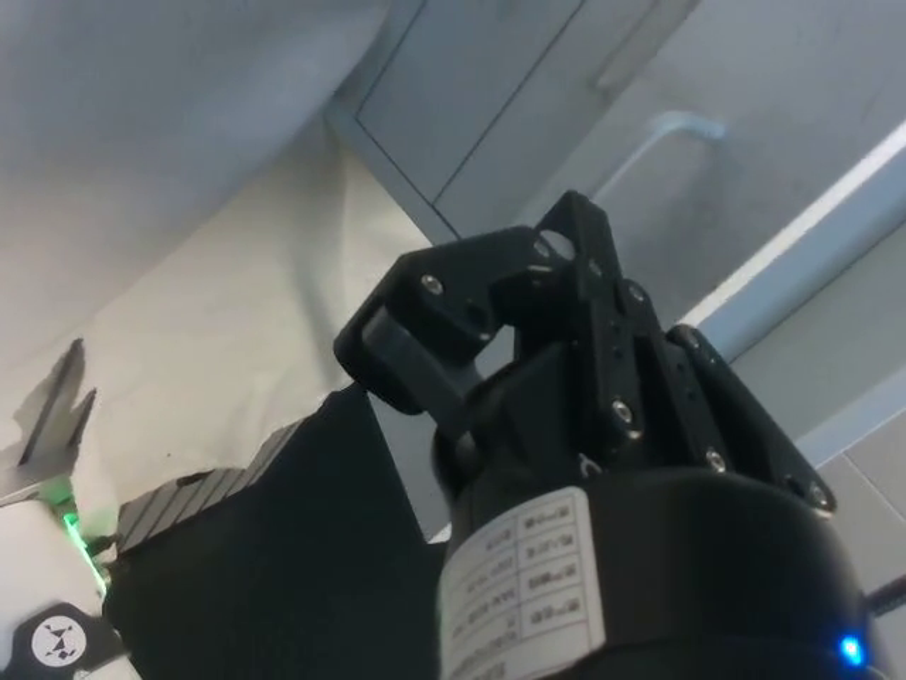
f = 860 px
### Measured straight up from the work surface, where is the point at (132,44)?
about 0.000 m

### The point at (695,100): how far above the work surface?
about 0.206 m

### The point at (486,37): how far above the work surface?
about 0.057 m

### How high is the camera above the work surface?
about 0.273 m

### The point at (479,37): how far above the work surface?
about 0.053 m

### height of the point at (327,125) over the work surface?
about 0.000 m

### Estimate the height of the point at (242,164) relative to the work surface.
about 0.018 m

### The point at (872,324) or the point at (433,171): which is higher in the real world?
the point at (872,324)

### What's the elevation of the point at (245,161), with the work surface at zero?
about 0.018 m

